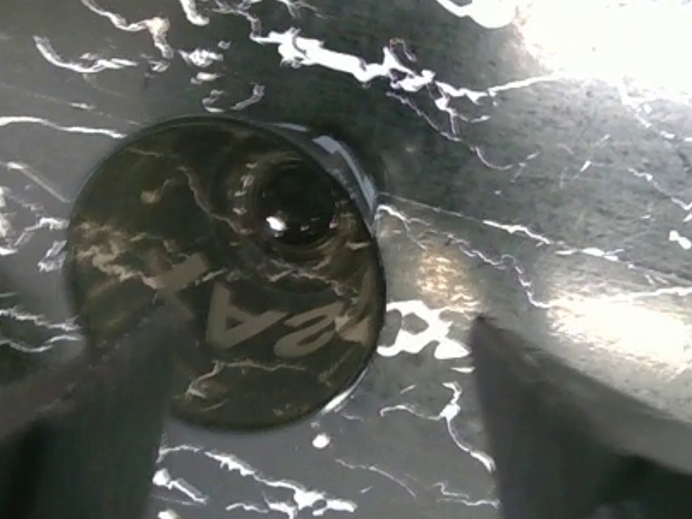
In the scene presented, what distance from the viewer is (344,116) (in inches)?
9.73

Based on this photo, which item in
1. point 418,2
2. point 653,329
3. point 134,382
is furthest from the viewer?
point 653,329

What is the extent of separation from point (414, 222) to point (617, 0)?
0.102 m

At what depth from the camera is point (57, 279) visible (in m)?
0.290

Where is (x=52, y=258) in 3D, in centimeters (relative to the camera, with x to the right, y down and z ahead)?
(-12.7, 0.0, 28.7)

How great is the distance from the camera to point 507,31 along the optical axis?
0.229 m

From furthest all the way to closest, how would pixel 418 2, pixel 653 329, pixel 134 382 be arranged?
pixel 653 329 > pixel 418 2 > pixel 134 382

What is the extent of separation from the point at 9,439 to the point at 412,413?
218 mm

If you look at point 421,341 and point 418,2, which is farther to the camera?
point 421,341

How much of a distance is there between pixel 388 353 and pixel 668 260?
0.111m

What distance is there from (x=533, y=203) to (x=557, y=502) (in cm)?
16.6

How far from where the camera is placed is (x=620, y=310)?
251 mm

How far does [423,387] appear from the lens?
275 millimetres

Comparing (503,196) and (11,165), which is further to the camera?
(11,165)

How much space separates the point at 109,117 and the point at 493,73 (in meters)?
0.149

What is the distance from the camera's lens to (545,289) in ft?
0.833

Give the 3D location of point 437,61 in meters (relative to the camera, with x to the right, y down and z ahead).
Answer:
(0.032, -0.070, 0.236)

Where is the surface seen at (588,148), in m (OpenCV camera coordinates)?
(0.085, -0.039, 0.236)

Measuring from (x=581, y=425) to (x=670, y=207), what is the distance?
177 millimetres

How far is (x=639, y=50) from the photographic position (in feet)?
0.733

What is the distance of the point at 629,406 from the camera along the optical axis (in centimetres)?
9.5

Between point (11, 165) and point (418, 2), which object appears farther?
point (11, 165)

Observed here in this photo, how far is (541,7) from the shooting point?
0.737 feet
